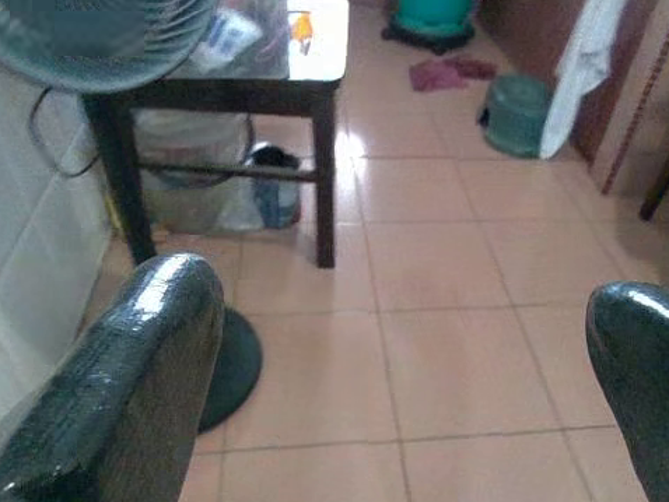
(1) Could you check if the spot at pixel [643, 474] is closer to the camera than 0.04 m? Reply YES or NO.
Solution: NO.
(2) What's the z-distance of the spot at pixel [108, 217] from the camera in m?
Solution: About 1.148 m.
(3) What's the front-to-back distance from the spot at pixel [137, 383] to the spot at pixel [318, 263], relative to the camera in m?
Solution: About 1.059 m.
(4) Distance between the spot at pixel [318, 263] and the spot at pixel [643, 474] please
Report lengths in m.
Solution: About 1.047 m.
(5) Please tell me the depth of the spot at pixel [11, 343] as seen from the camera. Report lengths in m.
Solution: About 0.777 m.
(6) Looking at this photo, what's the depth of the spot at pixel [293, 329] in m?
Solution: About 1.015 m.
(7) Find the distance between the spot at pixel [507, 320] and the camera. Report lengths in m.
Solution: About 1.045 m.
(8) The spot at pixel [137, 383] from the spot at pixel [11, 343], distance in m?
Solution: About 0.824 m.
